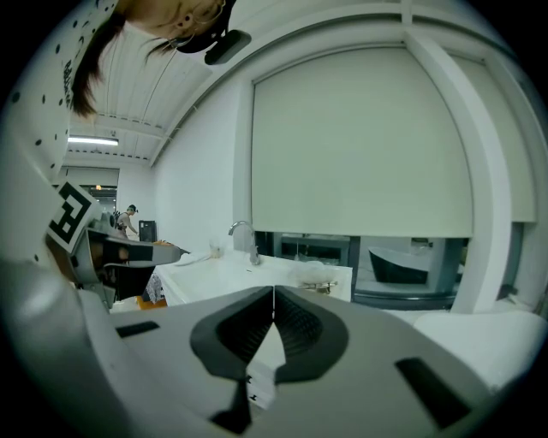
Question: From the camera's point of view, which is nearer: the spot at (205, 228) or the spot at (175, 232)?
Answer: the spot at (205, 228)

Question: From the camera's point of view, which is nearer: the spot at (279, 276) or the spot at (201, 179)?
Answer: the spot at (279, 276)

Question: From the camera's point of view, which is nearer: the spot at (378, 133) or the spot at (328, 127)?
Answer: the spot at (378, 133)

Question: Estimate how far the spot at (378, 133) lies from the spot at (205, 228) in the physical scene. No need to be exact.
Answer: 1482 millimetres

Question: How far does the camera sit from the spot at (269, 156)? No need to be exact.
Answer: 939 millimetres

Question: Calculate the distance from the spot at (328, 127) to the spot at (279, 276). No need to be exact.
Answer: 934 millimetres

